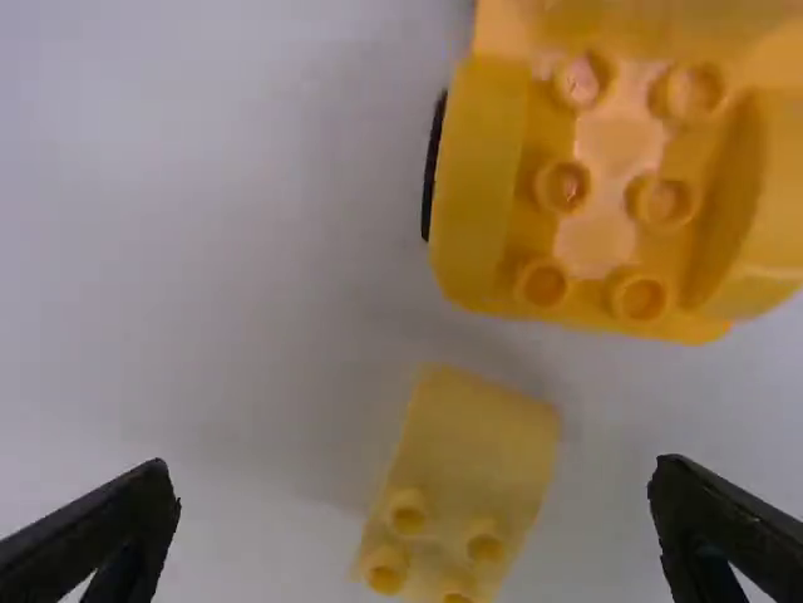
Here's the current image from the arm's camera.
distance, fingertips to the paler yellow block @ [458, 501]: 0.5 inches
